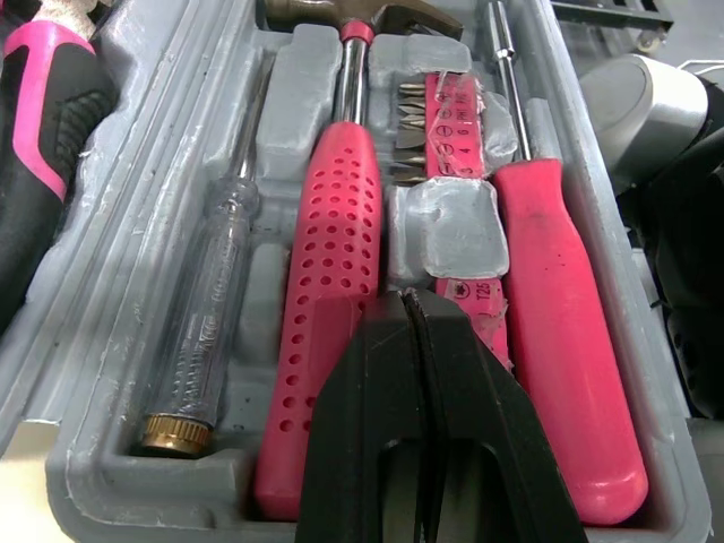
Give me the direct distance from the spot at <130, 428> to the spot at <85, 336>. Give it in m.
around 0.02 m
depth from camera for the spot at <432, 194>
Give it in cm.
around 12 cm
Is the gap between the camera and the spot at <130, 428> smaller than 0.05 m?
nope
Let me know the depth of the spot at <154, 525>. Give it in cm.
around 7 cm
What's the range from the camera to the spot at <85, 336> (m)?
around 0.09 m
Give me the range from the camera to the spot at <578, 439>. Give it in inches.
around 3 in
